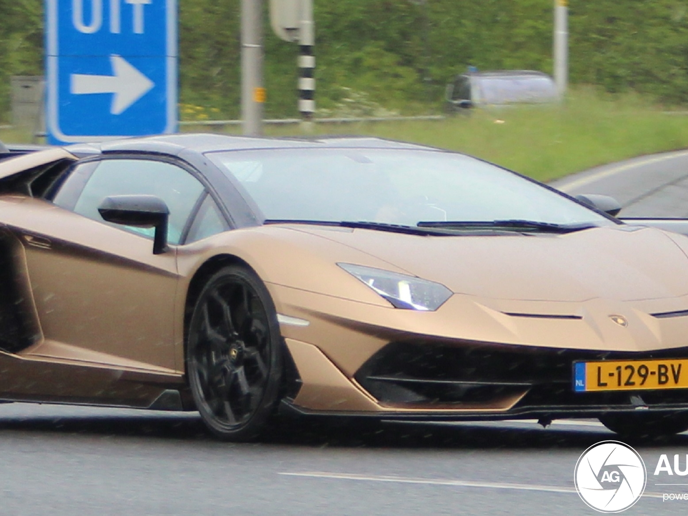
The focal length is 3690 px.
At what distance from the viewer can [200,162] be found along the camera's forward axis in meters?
14.1

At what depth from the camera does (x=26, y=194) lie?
15463 millimetres

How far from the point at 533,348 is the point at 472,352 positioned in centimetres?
21

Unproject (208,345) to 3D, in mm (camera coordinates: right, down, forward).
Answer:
(-483, 313, 13134)

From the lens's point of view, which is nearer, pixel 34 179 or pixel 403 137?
pixel 34 179

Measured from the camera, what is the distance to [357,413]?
485 inches

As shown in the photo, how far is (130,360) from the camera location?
1387 cm

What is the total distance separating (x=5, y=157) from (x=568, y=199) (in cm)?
288

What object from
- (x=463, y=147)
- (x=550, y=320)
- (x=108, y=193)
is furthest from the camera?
(x=463, y=147)

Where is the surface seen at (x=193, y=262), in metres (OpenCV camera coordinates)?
(-0.55, 0.02, 13.37)

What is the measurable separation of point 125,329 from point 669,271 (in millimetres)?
2142

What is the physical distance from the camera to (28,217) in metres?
14.9

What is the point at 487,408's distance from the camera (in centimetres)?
1218

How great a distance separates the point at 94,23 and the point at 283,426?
5.58 metres

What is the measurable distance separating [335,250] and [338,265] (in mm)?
172

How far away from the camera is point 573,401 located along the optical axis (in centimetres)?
1227

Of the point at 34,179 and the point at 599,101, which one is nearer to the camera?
the point at 34,179

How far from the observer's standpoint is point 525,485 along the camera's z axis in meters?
11.0

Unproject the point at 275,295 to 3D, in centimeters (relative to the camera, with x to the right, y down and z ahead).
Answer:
(-23, 13, 1254)

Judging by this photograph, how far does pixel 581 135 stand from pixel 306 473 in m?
44.7

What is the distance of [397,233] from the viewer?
13115mm

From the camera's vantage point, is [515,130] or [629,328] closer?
[629,328]

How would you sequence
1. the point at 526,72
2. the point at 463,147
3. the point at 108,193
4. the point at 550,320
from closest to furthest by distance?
1. the point at 550,320
2. the point at 108,193
3. the point at 463,147
4. the point at 526,72
